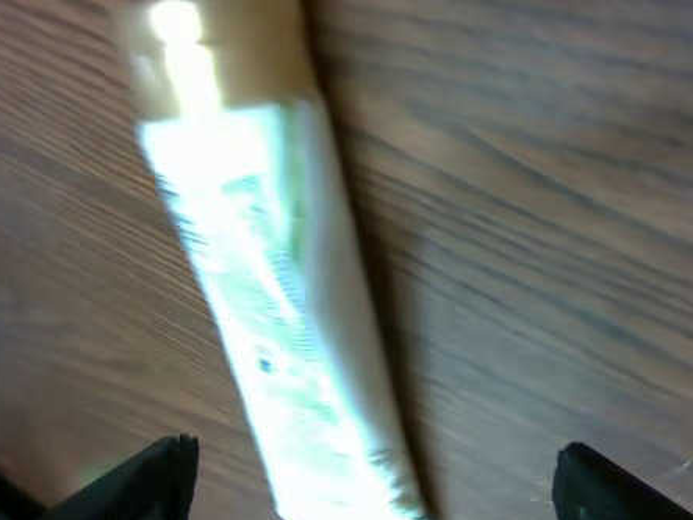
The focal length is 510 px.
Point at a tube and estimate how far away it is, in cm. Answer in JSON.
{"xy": [235, 130], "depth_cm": 12.8}
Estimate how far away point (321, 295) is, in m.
0.152
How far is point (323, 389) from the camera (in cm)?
16.5
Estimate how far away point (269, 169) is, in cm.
13.3
